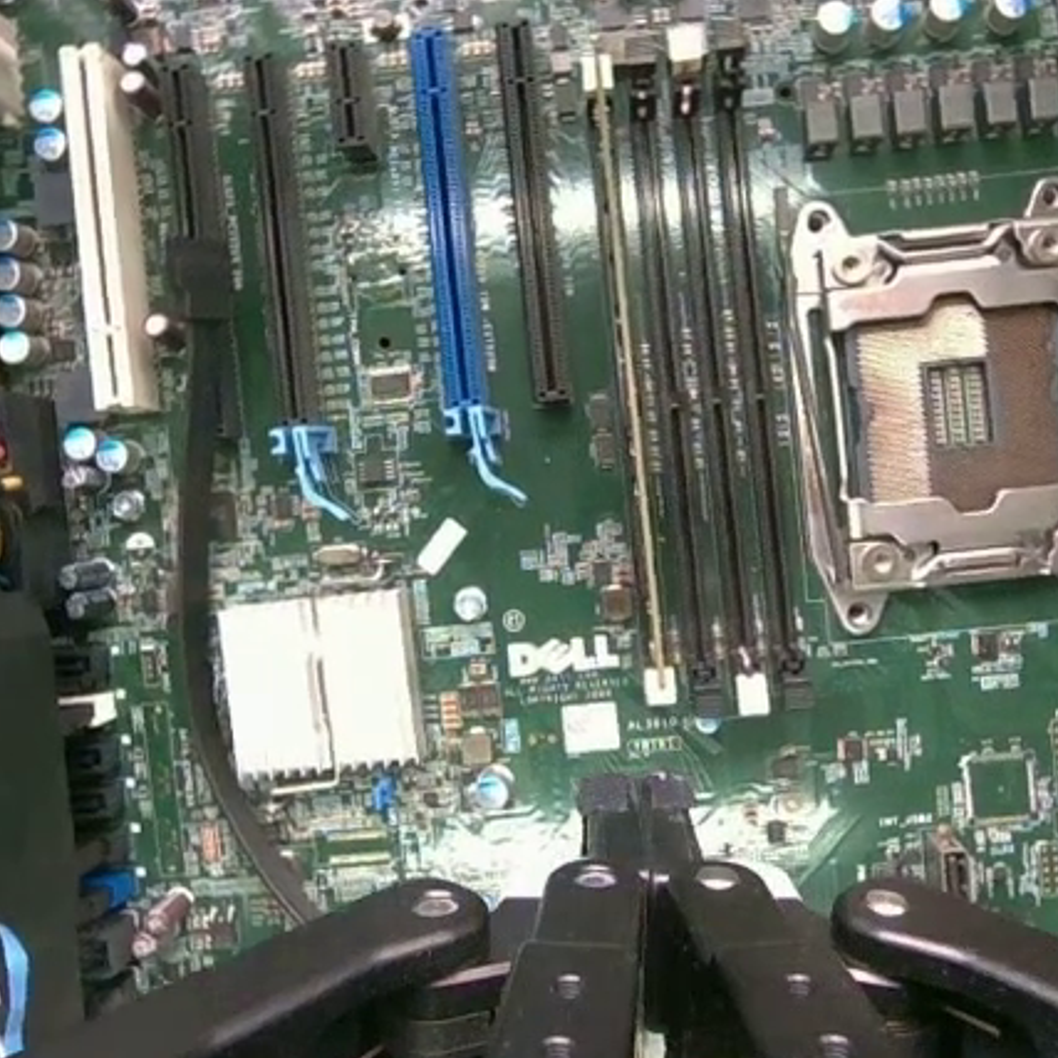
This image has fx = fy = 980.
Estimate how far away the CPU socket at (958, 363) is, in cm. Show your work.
Actual size ≈ 8.3 cm
Endpoints: (944, 230), (981, 580)
Size in the image = √((981 − 944)² + (580 − 230)²) = 352 px
Depth = focal length × actual size ÷ size in the image = 980 × 8.3 ÷ 352 = 23.1 cm
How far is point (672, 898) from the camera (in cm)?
11.0
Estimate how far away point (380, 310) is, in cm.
23.9
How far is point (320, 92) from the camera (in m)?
0.239
